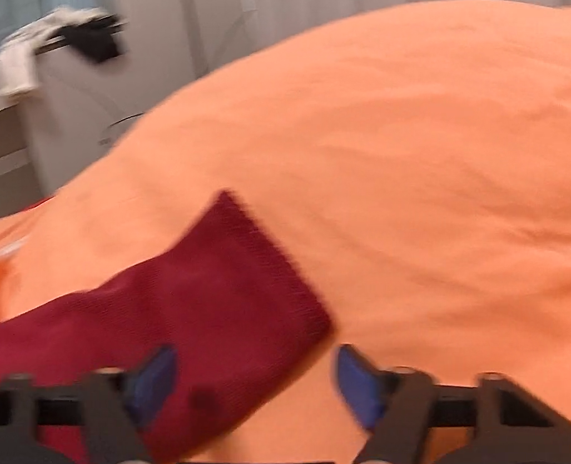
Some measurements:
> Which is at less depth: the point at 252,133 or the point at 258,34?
the point at 252,133
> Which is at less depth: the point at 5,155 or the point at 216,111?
the point at 216,111
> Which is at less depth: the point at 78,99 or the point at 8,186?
the point at 78,99
